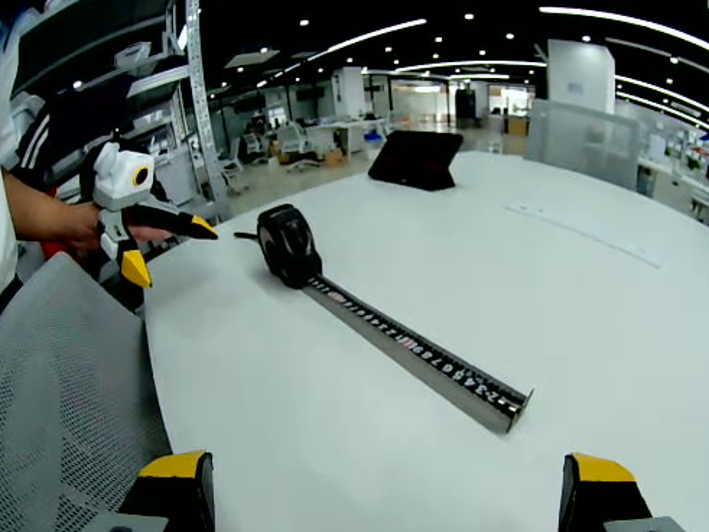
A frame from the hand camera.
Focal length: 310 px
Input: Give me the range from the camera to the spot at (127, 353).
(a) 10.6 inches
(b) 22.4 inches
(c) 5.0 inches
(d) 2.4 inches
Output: a
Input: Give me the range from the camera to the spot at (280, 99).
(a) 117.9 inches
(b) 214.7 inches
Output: b
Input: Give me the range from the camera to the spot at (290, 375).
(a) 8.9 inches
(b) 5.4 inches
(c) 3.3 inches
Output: a
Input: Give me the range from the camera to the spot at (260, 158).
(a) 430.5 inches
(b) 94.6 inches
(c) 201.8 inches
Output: c
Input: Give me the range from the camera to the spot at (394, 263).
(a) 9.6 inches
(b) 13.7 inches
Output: b
